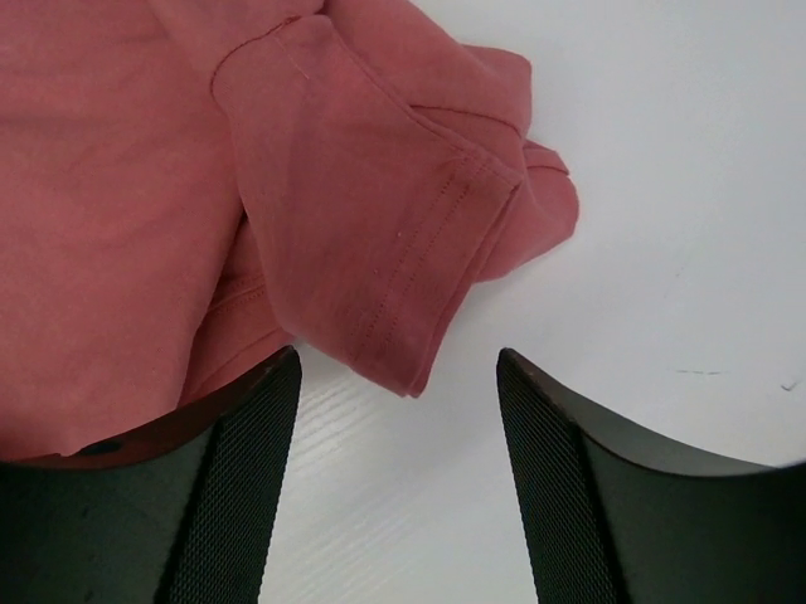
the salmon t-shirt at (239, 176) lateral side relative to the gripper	left
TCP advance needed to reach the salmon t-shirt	5 centimeters
